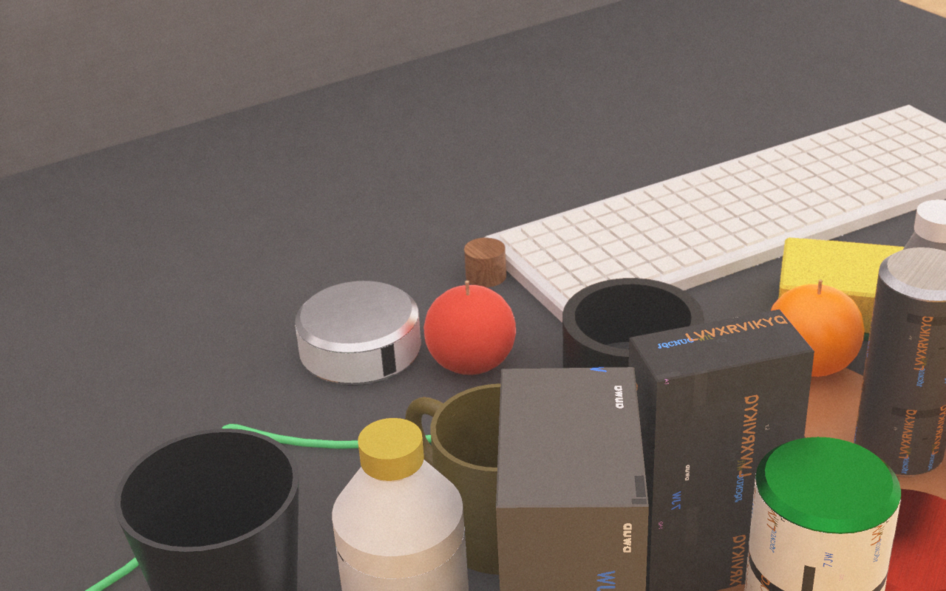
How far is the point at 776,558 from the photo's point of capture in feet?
2.02

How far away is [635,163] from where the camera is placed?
1141 millimetres

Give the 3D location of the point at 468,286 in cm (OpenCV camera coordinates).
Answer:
(-0.3, -0.6, 87.2)

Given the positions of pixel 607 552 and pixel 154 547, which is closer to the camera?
pixel 607 552

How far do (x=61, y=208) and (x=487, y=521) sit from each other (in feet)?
1.88

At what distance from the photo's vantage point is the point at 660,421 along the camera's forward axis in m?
0.64

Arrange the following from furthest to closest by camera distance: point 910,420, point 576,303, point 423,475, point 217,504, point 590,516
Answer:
point 576,303 > point 910,420 > point 217,504 > point 423,475 > point 590,516

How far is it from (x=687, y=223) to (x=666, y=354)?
39.2 centimetres

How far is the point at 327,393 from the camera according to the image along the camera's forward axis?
0.89m

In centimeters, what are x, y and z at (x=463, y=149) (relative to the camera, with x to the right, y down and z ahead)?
(-0.9, -13.1, 117.9)

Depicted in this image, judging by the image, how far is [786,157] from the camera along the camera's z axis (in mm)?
1105

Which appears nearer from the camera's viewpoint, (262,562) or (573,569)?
(573,569)

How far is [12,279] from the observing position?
1028 millimetres

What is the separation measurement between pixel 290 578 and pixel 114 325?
36.1 cm

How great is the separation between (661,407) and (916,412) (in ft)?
0.67

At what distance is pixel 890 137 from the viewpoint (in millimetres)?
1125

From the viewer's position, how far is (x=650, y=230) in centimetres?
101.7

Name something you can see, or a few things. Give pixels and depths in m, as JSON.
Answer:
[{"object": "bottle", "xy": [399, 518], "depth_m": 0.612}, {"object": "can", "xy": [907, 364], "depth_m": 0.744}]
